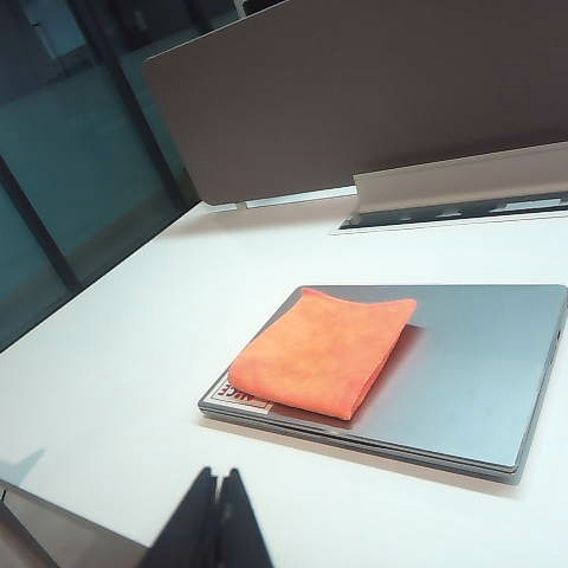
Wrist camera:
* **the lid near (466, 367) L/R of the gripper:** right
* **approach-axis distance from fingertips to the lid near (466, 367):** 31 cm
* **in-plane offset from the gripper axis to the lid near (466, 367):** right 17 cm, then down 23 cm
